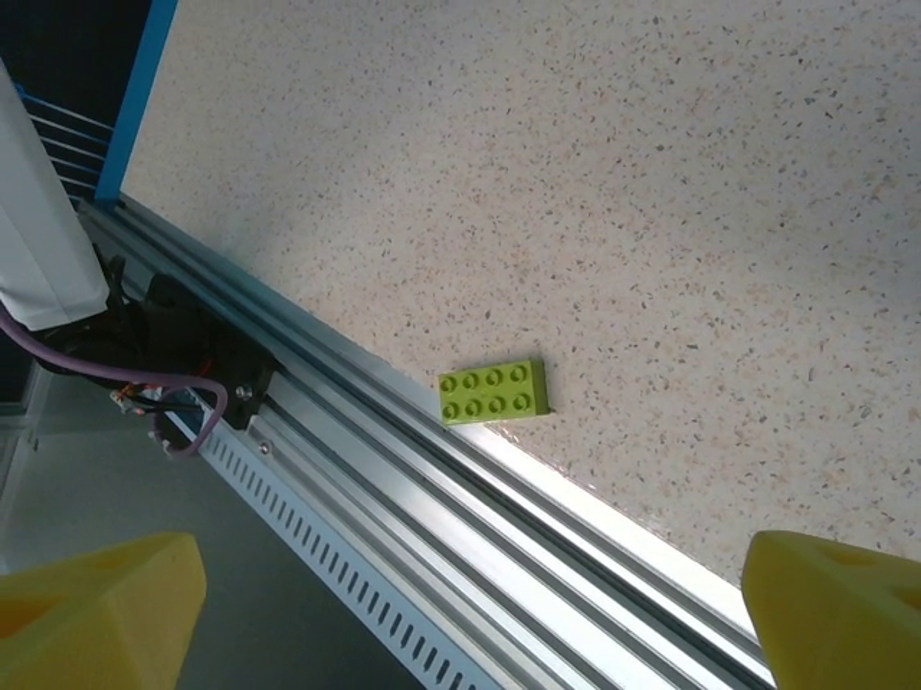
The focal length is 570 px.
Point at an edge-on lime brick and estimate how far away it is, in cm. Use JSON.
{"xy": [504, 391], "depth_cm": 32.7}
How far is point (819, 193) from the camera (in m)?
0.265
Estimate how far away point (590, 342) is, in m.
0.320
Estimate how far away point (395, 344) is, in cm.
39.6
